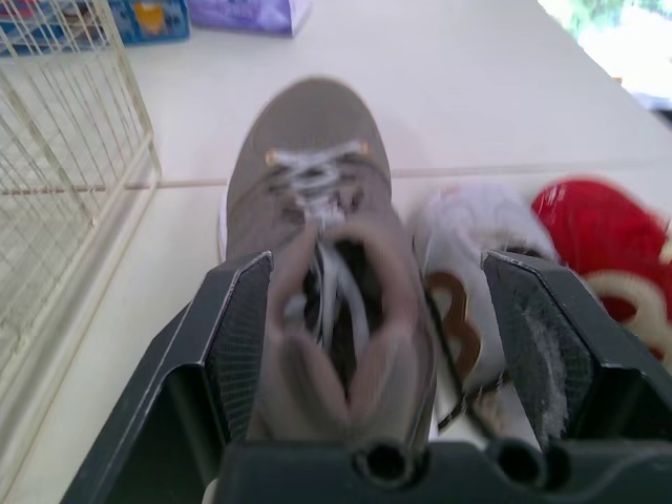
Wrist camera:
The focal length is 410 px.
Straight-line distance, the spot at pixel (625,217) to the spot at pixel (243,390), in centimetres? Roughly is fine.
24 centimetres

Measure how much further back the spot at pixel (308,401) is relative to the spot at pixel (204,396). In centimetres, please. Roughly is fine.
3 centimetres

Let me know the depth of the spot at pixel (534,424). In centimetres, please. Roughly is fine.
8 centimetres

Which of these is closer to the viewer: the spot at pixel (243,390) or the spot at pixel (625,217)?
The spot at pixel (243,390)

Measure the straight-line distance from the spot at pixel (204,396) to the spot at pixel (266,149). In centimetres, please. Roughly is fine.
16 centimetres

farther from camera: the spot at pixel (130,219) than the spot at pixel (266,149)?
Yes

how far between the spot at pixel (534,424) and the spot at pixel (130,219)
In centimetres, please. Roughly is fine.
25 centimetres

